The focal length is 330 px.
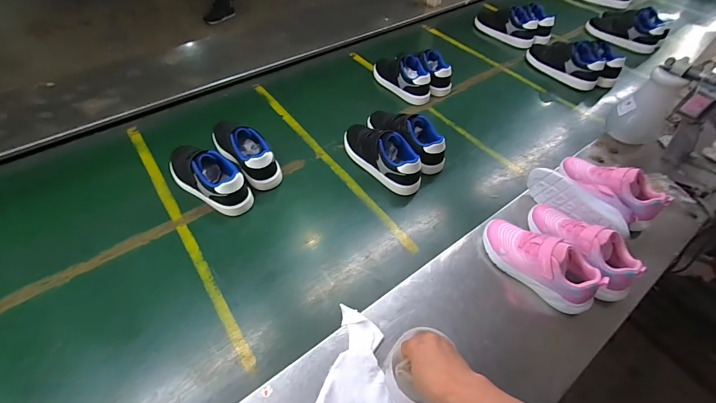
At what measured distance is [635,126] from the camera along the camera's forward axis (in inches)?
30.34

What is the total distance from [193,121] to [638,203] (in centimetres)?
99.7

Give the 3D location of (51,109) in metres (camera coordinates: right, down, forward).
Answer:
(-0.745, -0.223, 0.805)

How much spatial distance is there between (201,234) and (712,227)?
3.810 ft

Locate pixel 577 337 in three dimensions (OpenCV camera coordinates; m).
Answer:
(0.356, 0.220, 0.537)

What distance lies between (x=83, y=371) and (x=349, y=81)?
0.886 m

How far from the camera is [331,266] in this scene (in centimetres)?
62.6

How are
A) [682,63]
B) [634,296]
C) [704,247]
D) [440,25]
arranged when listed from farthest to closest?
[440,25] > [704,247] > [682,63] > [634,296]

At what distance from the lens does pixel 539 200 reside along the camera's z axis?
2.210 feet

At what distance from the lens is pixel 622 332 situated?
1.131 metres

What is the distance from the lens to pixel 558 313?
22.05 inches

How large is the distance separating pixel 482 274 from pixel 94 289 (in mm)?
674

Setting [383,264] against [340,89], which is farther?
[340,89]

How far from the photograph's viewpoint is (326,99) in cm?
95.0

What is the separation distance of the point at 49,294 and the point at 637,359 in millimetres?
1612

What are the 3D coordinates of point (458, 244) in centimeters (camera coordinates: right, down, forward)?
(18.9, 8.0, 62.1)

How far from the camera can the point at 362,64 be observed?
3.440 ft

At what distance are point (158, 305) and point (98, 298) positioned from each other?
9.9cm

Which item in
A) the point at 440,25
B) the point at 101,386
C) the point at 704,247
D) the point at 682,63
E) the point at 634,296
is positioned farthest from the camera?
the point at 440,25

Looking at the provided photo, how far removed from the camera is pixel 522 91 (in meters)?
0.990

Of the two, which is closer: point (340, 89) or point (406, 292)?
point (406, 292)

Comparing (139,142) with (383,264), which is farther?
(139,142)

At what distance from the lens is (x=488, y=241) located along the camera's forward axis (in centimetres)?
60.8
